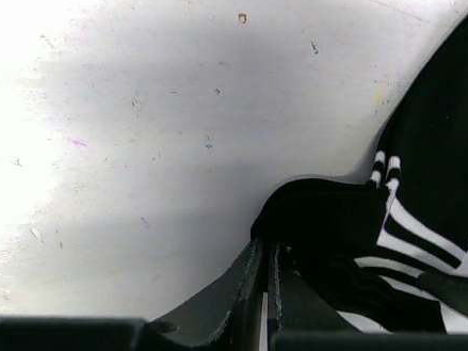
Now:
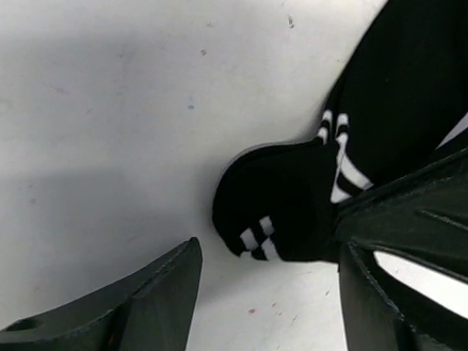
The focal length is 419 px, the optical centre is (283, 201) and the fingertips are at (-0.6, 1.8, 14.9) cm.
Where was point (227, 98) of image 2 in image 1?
[248, 134]
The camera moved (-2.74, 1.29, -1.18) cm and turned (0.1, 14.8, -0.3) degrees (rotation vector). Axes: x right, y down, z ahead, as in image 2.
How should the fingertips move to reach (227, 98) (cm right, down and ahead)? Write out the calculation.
In image 1: (248, 134)
Lens distortion: small
With the camera's turn undone = (248, 134) rotated by (-0.1, -14.8, 0.3) degrees = (134, 130)
Disparity in x = 134 − 227 = -93 px
Pixels from centre = 134 − 283 = -149 px
Depth = (focal length × move right − pixels from centre × move ahead) / disparity = (419 × (-2.74) − (-149) × (-1.18)) / (-93) = (-1148.06 − 175.82) / (-93) = -1323.88 / (-93) = 14.2 cm
Right of the camera = (x − centre x) × depth / focal length = (227 − 283) × 14.2 / 419 = -1.9 cm
Down from the camera = (y − centre y) × depth / focal length = (98 − 201) × 14.2 / 419 = -3.5 cm
Offset = (right, down, depth) − fingertips = (-1.9, -3.5, 14.2) − (-0.6, 1.8, 14.9) = (-1.3, -5.3, -0.7) cm
Between the fingers? no
